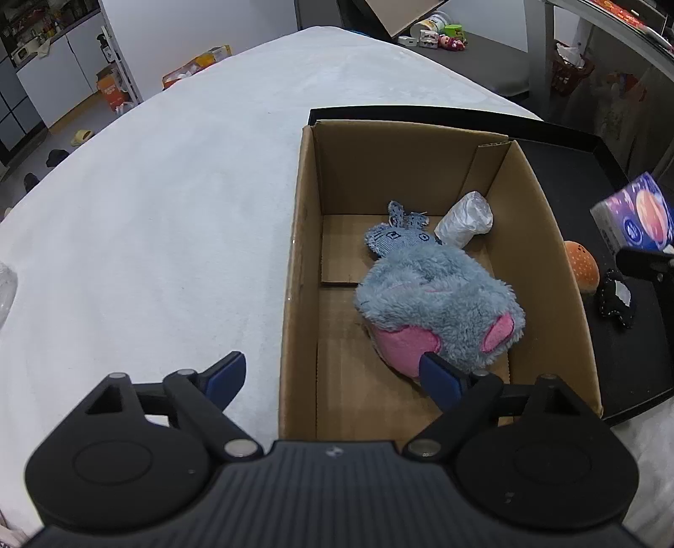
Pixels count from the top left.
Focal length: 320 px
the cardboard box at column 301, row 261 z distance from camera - 6 in
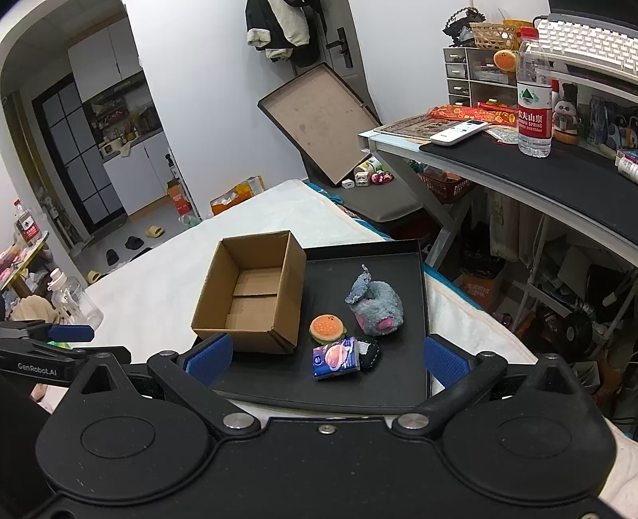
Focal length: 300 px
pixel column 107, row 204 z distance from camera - 106 in
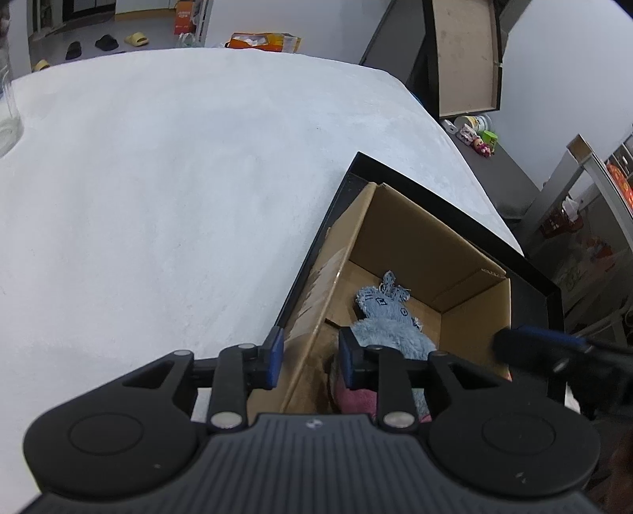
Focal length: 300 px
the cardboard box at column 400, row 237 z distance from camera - 10 in
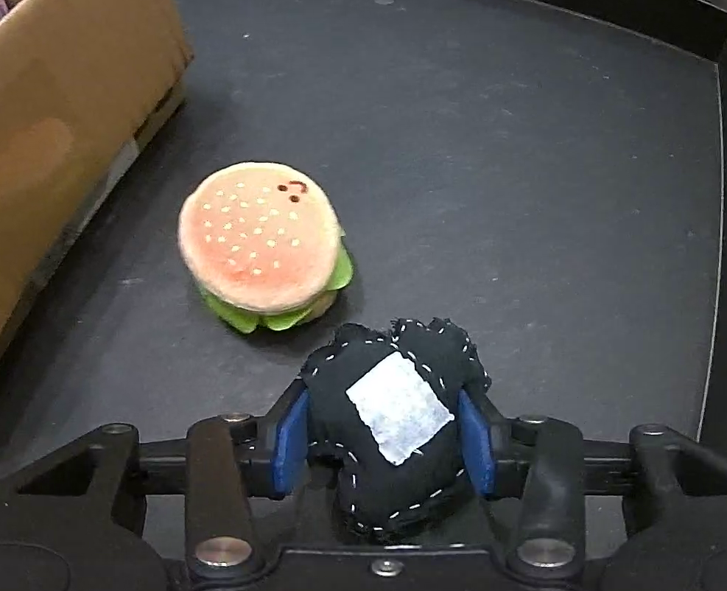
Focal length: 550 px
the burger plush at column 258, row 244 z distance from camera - 6 in
